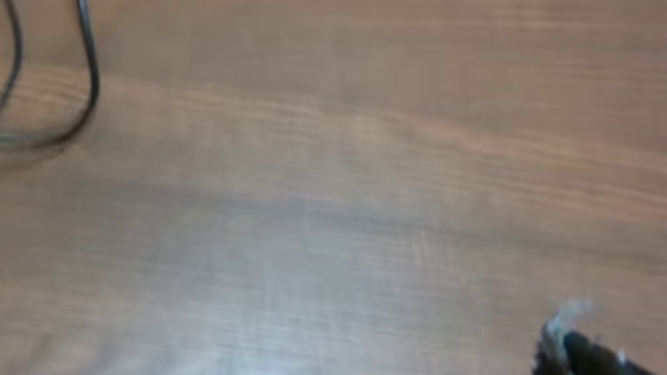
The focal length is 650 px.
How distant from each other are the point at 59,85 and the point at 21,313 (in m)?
0.139

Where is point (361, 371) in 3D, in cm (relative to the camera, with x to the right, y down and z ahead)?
(1.3, 9.5, 35.5)

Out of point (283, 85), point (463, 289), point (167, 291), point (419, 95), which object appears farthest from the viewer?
point (419, 95)

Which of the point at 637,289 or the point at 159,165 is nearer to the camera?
the point at 159,165

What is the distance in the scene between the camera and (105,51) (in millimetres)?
393

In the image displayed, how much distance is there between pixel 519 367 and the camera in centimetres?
38.2

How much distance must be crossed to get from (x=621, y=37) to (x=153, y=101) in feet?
1.176

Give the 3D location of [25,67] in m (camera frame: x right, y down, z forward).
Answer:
(-0.189, -0.073, 0.372)

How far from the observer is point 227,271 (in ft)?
1.168

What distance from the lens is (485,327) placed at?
1.267ft

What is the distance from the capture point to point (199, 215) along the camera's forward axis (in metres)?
0.365

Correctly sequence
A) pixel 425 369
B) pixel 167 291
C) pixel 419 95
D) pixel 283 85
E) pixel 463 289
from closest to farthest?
1. pixel 167 291
2. pixel 425 369
3. pixel 463 289
4. pixel 283 85
5. pixel 419 95

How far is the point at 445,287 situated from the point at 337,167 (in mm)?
92

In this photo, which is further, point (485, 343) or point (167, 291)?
point (485, 343)

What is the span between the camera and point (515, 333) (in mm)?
391

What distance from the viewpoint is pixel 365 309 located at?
0.370 meters

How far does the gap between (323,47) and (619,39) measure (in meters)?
0.235

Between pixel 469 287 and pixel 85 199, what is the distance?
22.4 centimetres

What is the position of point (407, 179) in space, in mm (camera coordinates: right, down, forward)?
(43, -6, 414)

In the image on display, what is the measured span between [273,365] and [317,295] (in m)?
0.045

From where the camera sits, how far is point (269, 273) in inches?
14.27

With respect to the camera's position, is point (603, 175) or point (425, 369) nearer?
point (425, 369)

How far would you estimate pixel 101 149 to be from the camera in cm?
36.3
